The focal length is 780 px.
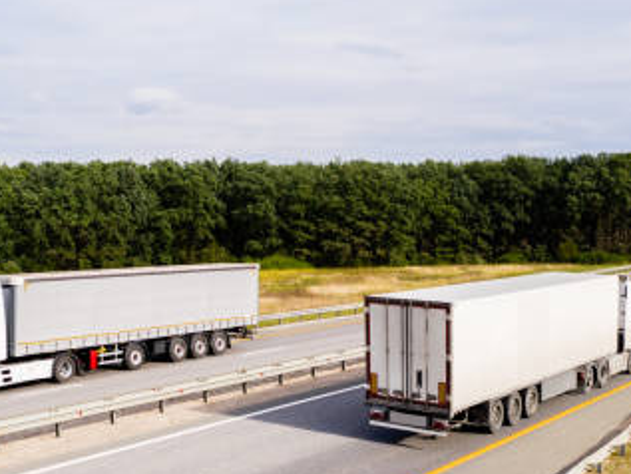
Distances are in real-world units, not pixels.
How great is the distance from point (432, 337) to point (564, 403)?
6.74 metres

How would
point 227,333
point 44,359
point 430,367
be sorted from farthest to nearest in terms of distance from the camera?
point 227,333
point 44,359
point 430,367

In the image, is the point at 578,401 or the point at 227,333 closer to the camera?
the point at 578,401

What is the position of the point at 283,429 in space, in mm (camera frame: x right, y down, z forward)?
(-766, 4634, 18484)

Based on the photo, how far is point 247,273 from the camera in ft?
104

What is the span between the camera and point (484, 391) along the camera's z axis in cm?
1708

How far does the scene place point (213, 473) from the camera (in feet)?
49.6

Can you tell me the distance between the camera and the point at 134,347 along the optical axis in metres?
27.3

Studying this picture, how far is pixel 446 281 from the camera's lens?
64.4 m

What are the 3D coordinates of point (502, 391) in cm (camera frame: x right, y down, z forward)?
(432, 357, 1767)

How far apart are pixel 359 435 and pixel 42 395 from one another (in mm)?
10537

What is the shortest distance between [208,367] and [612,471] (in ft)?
51.9

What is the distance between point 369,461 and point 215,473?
318 cm

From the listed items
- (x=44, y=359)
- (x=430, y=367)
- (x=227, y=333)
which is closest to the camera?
(x=430, y=367)

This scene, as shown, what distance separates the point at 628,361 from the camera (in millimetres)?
24316

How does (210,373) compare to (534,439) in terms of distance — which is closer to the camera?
(534,439)

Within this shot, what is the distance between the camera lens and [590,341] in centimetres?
2142

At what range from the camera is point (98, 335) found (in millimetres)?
25848

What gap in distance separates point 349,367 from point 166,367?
6.59 meters

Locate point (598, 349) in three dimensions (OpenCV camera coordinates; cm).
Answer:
(807, 322, 2189)

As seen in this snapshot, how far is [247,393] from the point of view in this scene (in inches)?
893

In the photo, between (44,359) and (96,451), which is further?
(44,359)

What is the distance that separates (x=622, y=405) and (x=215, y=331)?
15.5 metres
